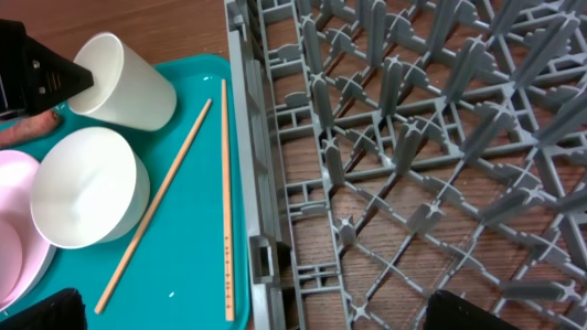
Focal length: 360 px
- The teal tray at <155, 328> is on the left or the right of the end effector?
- Left.
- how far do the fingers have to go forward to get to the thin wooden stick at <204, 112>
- 30.0 cm.
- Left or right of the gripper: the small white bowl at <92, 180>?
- Left.
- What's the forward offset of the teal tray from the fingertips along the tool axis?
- 16.9 cm.
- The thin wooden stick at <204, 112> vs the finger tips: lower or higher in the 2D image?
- Higher.
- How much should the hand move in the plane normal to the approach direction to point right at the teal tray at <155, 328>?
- 9.2 cm left, 19.2 cm down.
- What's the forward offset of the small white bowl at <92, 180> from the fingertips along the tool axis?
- 27.3 cm.
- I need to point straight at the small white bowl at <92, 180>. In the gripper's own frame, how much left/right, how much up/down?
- 17.5 cm left, 9.1 cm down.
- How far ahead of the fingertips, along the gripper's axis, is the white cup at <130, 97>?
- 25.2 cm.
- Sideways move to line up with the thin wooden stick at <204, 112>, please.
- 5.4 cm left.
